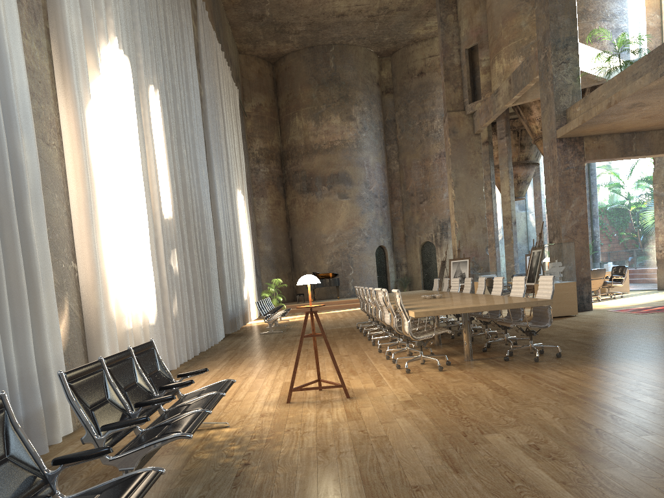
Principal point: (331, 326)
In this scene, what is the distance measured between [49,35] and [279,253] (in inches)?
830

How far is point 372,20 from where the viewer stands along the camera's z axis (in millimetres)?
23197

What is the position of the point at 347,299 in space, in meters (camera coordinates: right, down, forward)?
(0.68, -1.15, 24.51)

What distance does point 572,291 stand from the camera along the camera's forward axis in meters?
11.9

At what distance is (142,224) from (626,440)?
635 cm

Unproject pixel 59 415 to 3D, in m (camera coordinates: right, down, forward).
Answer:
(-2.31, 0.76, 4.84)

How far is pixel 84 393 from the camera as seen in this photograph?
336 cm

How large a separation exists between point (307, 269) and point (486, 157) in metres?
9.70

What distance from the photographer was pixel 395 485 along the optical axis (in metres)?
3.28

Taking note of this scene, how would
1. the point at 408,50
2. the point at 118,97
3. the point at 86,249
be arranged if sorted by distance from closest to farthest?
1. the point at 86,249
2. the point at 118,97
3. the point at 408,50

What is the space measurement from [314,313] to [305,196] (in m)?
21.1

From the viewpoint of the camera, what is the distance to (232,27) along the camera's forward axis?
74.5 ft

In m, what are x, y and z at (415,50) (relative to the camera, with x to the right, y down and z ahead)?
(3.78, -12.48, 25.85)

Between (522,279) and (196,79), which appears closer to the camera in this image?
(522,279)

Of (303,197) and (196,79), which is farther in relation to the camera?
(303,197)

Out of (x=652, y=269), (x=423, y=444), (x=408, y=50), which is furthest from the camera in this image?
(x=652, y=269)

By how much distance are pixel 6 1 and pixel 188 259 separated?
5673mm

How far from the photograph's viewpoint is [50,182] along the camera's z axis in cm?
540

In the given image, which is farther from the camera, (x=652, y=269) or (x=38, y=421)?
(x=652, y=269)

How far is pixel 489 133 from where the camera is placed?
2031 cm

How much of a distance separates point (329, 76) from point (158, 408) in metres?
24.0

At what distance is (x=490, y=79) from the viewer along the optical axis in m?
18.3

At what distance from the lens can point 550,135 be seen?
12.8 metres
